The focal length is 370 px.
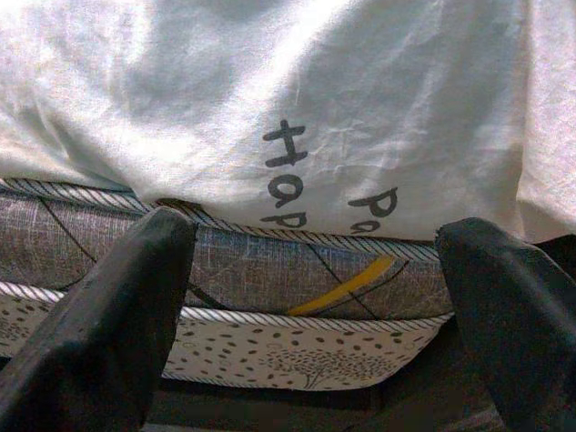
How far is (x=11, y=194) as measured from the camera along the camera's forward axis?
197mm

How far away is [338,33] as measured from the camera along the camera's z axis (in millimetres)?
130

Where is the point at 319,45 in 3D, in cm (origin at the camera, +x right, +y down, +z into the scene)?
(1.2, -6.2, 13.3)

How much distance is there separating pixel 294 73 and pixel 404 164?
61 mm

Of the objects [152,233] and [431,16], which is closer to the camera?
[152,233]

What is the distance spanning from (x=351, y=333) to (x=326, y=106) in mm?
167

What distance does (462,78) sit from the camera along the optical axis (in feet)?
0.457

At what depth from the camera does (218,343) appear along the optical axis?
10.31 inches

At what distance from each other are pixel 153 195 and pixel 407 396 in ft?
0.986

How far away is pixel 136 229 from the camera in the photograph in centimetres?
7.8

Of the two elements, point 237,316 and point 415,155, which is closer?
point 415,155

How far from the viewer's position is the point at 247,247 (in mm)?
213

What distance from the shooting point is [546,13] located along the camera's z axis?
12.7 centimetres

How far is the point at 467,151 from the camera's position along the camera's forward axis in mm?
156

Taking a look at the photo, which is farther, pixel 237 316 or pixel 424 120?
pixel 237 316

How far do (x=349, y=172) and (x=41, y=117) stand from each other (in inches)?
5.75

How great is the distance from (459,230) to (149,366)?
0.077 m

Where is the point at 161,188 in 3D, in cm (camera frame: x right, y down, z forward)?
(-5.6, -1.2, 16.3)

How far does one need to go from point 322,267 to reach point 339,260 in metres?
0.011

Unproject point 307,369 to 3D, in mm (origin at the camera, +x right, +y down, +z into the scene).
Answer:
(15, 125, 301)

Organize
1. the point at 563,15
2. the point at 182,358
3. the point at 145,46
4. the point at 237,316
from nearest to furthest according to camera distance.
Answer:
the point at 563,15, the point at 145,46, the point at 237,316, the point at 182,358

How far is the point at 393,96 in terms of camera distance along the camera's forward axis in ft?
0.464

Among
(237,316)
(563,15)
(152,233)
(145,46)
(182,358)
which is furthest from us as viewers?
(182,358)
